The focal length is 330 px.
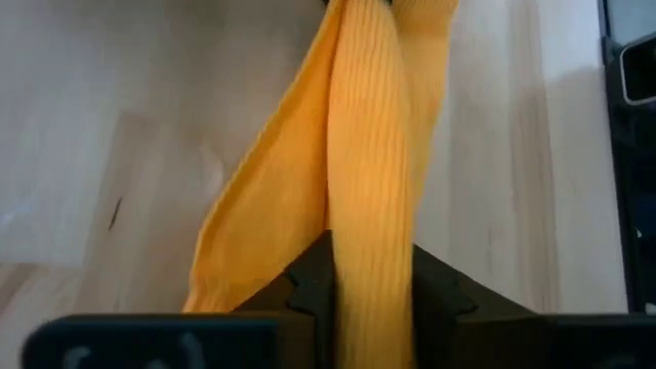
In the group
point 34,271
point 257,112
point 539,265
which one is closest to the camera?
point 34,271

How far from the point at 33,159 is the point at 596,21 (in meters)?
0.324

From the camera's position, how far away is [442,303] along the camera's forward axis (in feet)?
0.200

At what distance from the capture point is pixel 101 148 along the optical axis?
0.097 metres

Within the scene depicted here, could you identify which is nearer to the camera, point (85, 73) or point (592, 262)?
point (85, 73)

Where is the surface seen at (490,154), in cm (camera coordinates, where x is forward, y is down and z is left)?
(16.6, -1.7, -8.0)

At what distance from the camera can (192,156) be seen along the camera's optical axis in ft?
0.353

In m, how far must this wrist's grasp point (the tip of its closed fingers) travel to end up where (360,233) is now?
0.029

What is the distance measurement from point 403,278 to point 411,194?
23mm

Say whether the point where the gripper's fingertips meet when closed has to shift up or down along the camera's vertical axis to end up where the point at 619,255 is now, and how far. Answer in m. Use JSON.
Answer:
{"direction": "down", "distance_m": 0.023}

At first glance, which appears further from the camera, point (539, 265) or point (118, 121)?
point (539, 265)

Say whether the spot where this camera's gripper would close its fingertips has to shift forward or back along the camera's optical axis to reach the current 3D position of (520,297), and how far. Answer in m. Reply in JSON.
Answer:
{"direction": "forward", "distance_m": 0.050}

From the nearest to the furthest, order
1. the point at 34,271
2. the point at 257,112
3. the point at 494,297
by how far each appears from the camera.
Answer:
the point at 494,297 < the point at 34,271 < the point at 257,112

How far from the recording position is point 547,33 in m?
0.205

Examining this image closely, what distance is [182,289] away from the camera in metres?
0.101

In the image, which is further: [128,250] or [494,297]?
[128,250]

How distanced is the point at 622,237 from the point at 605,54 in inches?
4.92

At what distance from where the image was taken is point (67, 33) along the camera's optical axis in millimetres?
98

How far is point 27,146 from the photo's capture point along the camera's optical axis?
90mm

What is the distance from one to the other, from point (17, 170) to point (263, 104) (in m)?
0.073

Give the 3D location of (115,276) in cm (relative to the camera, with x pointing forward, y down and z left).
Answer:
(9.4, 2.5, 6.2)

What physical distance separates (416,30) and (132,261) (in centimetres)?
12.8

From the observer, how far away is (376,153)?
0.291 ft

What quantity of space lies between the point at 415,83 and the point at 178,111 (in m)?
0.086

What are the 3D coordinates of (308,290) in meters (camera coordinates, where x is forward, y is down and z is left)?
(0.066, 0.021, 0.005)

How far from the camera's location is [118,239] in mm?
96

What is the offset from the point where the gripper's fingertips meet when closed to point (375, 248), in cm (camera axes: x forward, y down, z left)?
(-3.0, -0.4, -0.1)
